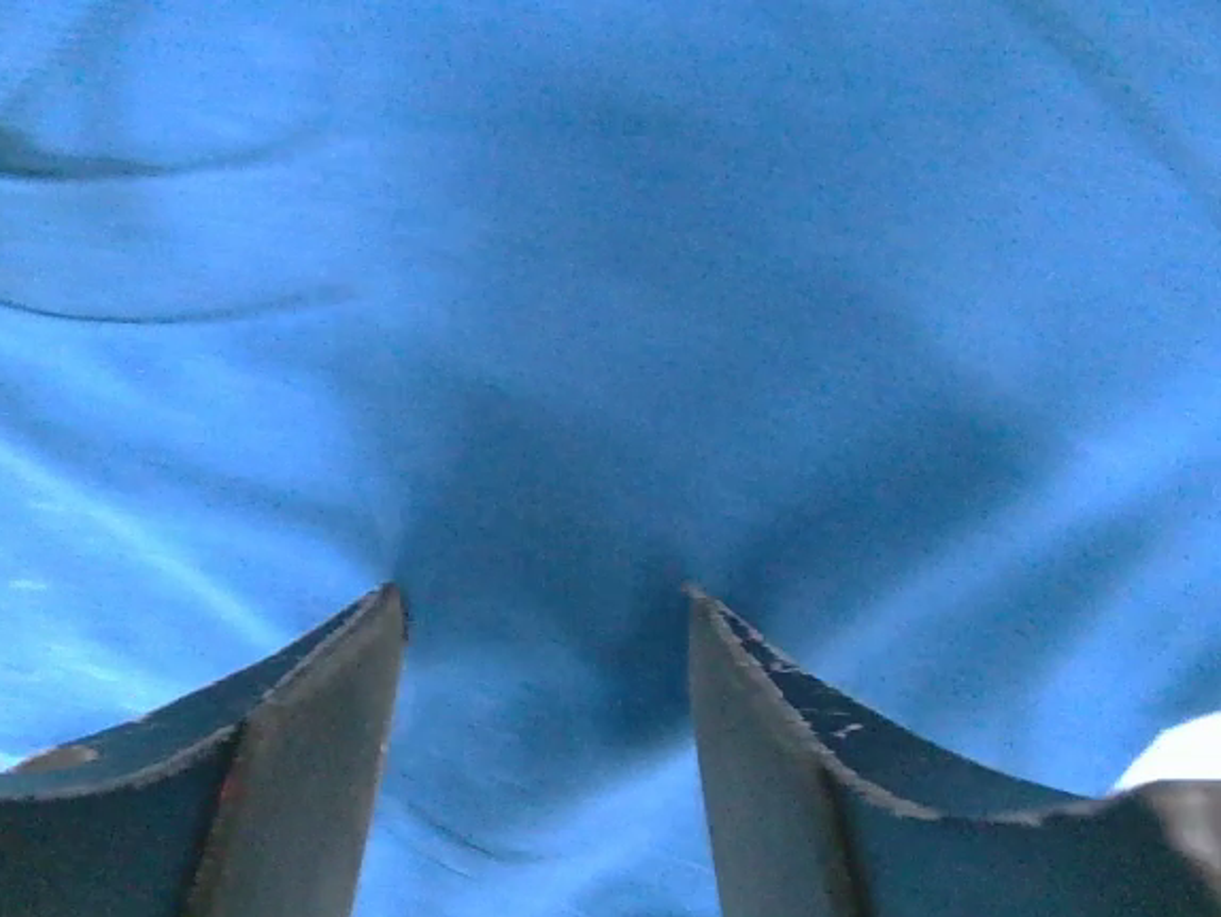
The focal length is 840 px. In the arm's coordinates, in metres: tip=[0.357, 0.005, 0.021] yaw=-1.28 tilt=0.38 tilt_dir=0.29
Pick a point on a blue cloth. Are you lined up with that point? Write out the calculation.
Blue cloth: at (532, 313)
Where the gripper would land: (543, 595)
Offset right in the picture ≈ -0.002 m
Offset up in the picture ≈ 0.053 m
Picture right, in the arm's axes = (cos(yaw), sin(yaw)) = (cos(-1.28), sin(-1.28)) = (0.287, -0.958)
Picture up, in the arm's axes = (-sin(yaw), cos(yaw)) = (0.958, 0.287)
Move = offset right · picture right + offset up · picture up = -0.002 · (0.287, -0.958) + 0.053 · (0.958, 0.287) = (0.050, 0.017) m
New position = tip + move = (0.357, 0.005) + (0.050, 0.017) = (0.407, 0.022) m
Distance to move = √(0.050² + 0.017²) = 0.053 m
Lined up (within 0.02 m)? 0.053 ≥ 0.02, so no
